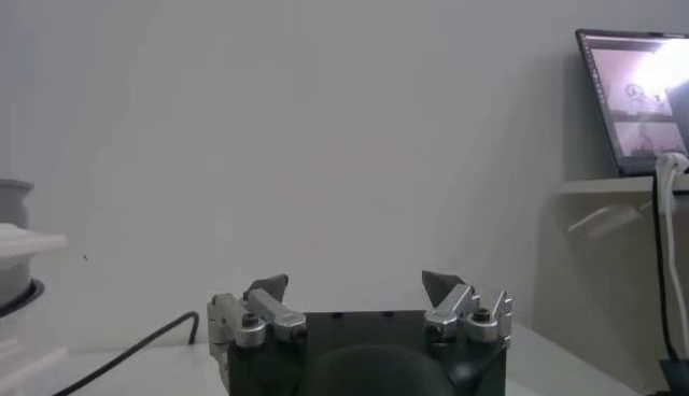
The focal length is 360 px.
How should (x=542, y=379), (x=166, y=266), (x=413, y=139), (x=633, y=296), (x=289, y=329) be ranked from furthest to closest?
1. (x=633, y=296)
2. (x=413, y=139)
3. (x=166, y=266)
4. (x=542, y=379)
5. (x=289, y=329)

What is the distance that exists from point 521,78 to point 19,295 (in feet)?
2.198

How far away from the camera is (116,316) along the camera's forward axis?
488 millimetres

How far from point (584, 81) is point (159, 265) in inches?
29.24

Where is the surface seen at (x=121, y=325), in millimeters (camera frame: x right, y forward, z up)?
(-314, 489, -170)

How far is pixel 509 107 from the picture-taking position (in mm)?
588

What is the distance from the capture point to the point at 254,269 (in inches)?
20.44

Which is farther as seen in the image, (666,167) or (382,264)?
(382,264)

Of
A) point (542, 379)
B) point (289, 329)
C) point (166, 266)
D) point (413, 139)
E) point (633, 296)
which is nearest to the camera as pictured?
point (289, 329)

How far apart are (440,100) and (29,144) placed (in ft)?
1.889

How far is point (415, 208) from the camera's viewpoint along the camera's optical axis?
22.15 inches

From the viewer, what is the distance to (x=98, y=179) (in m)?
0.476

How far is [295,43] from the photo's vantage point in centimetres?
52.0

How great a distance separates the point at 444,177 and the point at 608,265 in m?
0.346

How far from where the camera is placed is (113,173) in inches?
18.87

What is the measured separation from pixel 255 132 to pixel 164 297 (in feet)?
0.870

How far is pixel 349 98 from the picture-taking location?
538 millimetres

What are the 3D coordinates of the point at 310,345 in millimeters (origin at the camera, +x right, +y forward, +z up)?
(-15, 141, -57)

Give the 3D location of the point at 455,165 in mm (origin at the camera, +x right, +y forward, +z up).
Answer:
(173, 573, 59)

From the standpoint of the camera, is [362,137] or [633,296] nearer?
[362,137]

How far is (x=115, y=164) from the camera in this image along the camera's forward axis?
0.479 meters

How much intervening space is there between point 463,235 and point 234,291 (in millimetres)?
365

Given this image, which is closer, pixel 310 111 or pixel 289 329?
pixel 289 329
